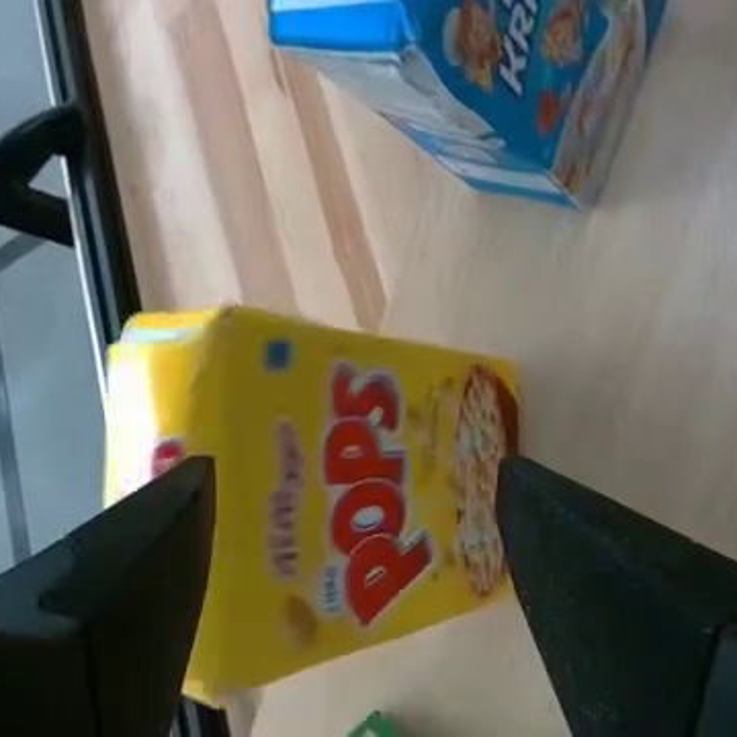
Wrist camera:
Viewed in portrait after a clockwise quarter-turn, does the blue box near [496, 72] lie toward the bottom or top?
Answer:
bottom
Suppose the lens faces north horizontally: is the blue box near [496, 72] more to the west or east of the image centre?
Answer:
east
